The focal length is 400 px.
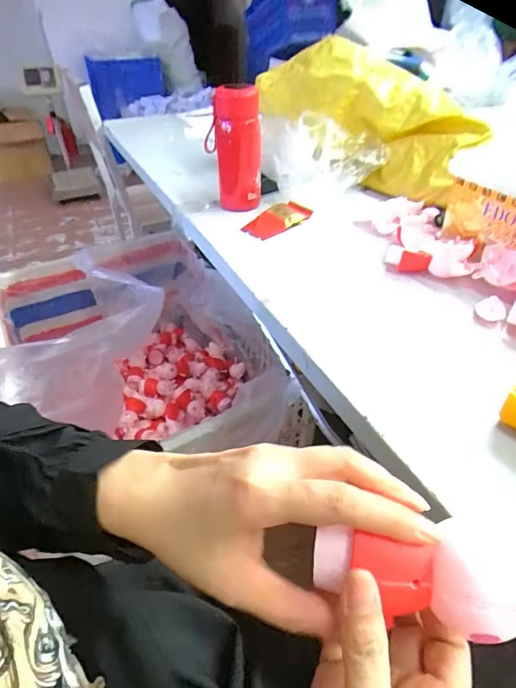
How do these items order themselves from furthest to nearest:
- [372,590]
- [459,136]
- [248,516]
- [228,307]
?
[228,307], [459,136], [248,516], [372,590]

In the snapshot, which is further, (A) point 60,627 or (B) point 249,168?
(B) point 249,168

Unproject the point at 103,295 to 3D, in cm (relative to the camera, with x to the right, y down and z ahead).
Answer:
(-49.5, -15.5, 128.9)

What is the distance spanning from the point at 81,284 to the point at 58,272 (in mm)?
73

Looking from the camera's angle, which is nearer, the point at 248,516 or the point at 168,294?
the point at 248,516

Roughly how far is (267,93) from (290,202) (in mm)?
244

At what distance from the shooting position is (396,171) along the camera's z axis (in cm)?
73.0

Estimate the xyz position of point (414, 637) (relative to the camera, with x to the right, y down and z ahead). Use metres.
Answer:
(0.081, 0.152, 0.209)

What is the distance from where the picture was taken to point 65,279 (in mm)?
1246

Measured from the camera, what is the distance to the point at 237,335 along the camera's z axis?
3.894 ft

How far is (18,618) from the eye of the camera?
0.642ft

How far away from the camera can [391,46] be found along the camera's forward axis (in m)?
1.230

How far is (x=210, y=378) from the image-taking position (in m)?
1.192

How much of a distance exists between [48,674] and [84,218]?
2787mm

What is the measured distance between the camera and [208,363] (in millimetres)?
1258

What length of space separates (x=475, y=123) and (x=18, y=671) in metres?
0.825

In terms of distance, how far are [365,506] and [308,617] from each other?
0.060m

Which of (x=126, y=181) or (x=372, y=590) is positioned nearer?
(x=372, y=590)

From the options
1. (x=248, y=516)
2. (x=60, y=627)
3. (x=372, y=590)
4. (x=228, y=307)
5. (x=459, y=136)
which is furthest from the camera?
(x=228, y=307)

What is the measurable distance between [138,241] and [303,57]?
812mm

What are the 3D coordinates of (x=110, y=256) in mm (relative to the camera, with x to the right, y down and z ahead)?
(-520, -307, 1419)

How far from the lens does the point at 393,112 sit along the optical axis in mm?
702

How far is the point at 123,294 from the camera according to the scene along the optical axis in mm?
1279
